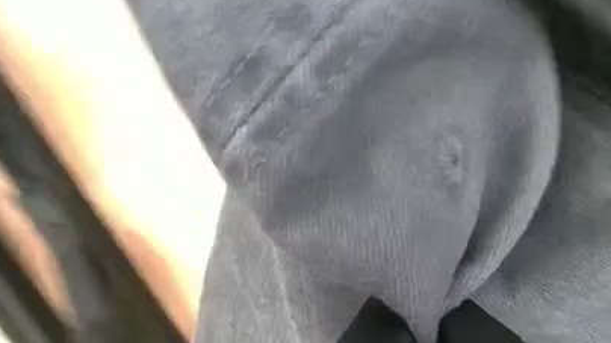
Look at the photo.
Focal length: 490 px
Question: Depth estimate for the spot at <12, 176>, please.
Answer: 285 millimetres

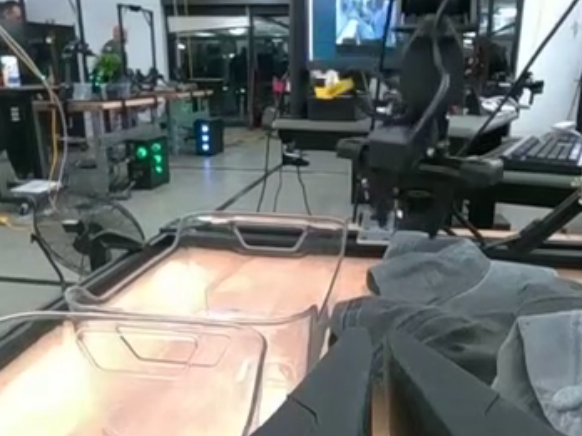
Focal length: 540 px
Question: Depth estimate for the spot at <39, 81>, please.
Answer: 4538 millimetres

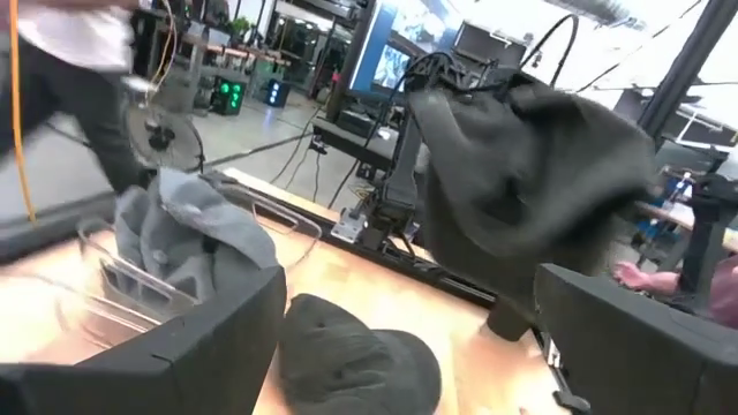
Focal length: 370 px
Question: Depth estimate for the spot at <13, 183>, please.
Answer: 2045 millimetres

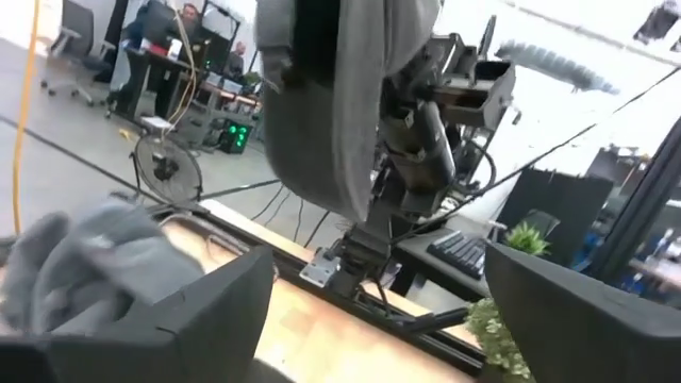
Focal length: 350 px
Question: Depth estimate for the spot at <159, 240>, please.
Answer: 303 millimetres

